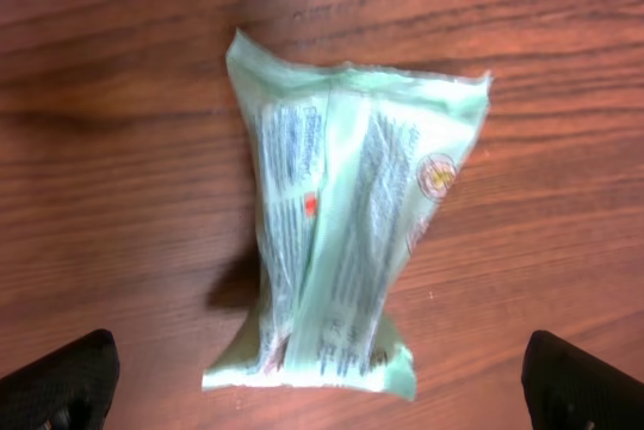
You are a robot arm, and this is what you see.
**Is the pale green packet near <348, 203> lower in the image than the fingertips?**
No.

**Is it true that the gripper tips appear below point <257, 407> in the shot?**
No.

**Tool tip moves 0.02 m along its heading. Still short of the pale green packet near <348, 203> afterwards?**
yes

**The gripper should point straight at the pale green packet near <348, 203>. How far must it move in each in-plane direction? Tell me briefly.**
Just 0.011 m to the right and 0.025 m up.

